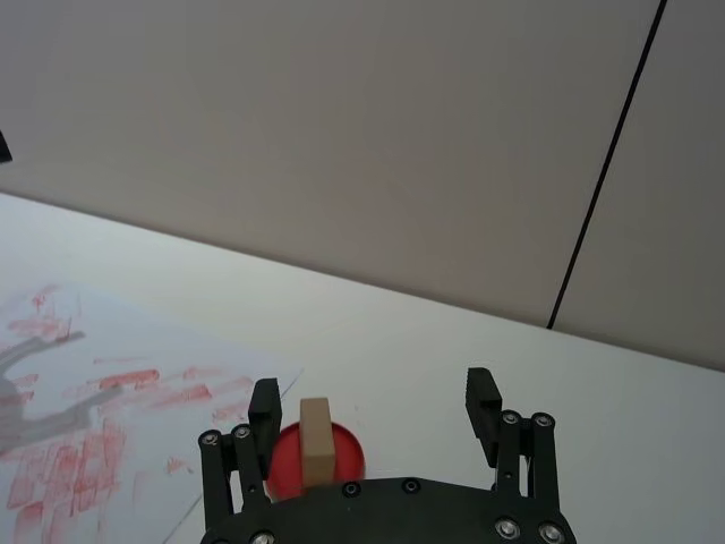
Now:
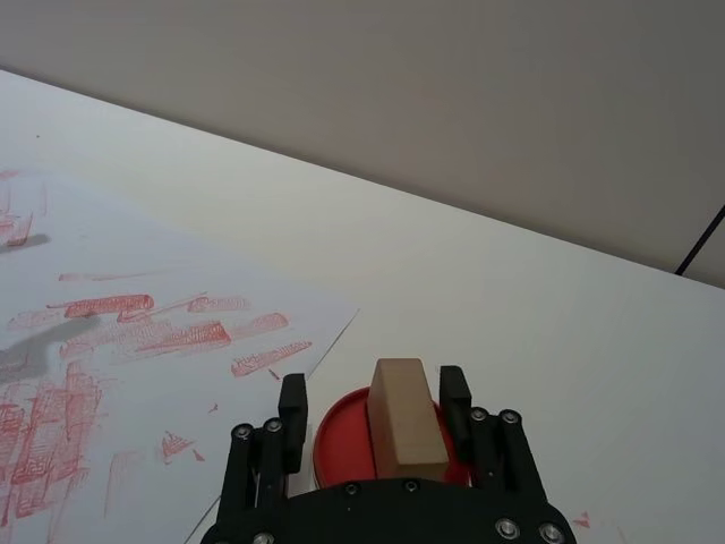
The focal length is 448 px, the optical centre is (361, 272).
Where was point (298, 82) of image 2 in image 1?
[260, 206]
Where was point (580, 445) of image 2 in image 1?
[449, 452]
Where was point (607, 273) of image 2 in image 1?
[487, 331]
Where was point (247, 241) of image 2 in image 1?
[225, 326]
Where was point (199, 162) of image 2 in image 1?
[190, 268]
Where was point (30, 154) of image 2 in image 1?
[65, 271]
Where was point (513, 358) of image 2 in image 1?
[410, 397]
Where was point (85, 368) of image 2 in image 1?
[115, 421]
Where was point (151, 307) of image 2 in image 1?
[157, 378]
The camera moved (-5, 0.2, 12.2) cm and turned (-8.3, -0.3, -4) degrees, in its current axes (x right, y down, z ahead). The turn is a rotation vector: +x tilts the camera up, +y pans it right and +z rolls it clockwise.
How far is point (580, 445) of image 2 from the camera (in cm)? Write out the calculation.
In image 1: (449, 452)
Lens distortion: small
Without the rotation = (449, 452) rotated by (8.3, 0.3, 4) degrees = (437, 386)
Disparity in x = 437 - 580 = -143 px
Pixels from centre = 437 - 361 = 76 px
Depth = (focal length * move right - pixels from centre * move ahead) / disparity = (448 * (-5) - 76 * 12.2) / (-143) = (-2240 - 927.2) / (-143) = -3167.2 / (-143) = 22.1 cm
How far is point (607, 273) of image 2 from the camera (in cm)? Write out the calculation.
In image 1: (487, 331)
Lens distortion: small
Without the rotation = (487, 331) rotated by (8.3, 0.3, 4) degrees = (486, 274)
Disparity in x = 486 - 607 = -121 px
Pixels from centre = 486 - 361 = 125 px
Depth = (focal length * move right - pixels from centre * move ahead) / disparity = (448 * (-5) - 125 * 12.2) / (-121) = (-2240 - 1525) / (-121) = -3765 / (-121) = 31.1 cm
